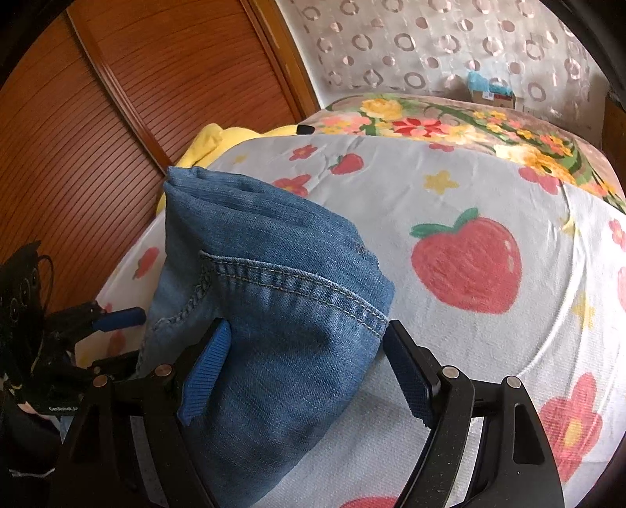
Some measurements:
please estimate depth for the folded jeans at x=274, y=313
In centimetres, please. roughly 9.4 cm
Depth comparison between the spot at pixel x=419, y=228 and the flowered blanket at x=450, y=125: which is farther? the flowered blanket at x=450, y=125
Depth estimate for the brown wooden panel at x=117, y=137, please. In centimetres, please. roughly 52.0 cm
Estimate the camera's range to the spot at pixel x=245, y=200. In centimetres, please. roughly 11.4 cm
How much distance separates the camera from the spot at pixel x=453, y=349? In centimetres, please. roughly 10.0 cm
Give the depth of the spot at pixel x=295, y=314 relative to the camera. In centimetres, please. roughly 9.1 cm
